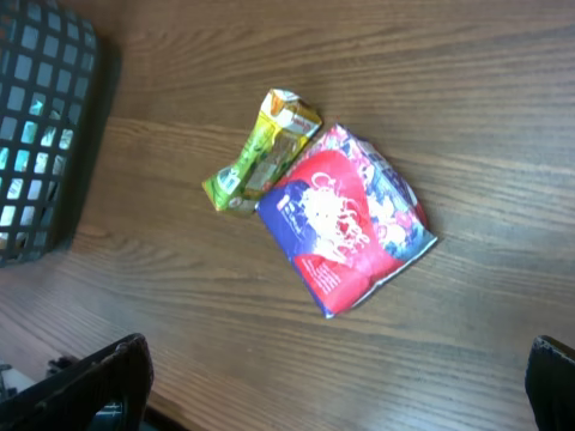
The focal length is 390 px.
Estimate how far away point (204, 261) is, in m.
0.472
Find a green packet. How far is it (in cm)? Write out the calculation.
Position in the image: (288, 123)
Edges: (216, 209), (301, 101)
Apparent size = sqrt((301 - 216)^2 + (209 - 101)^2) = 137 px
Physical size ≈ 13.9 cm
Depth = focal length * physical size / apparent size = 390 * 13.9 / 137 = 39.6 cm
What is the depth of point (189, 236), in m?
0.484
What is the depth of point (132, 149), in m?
0.537
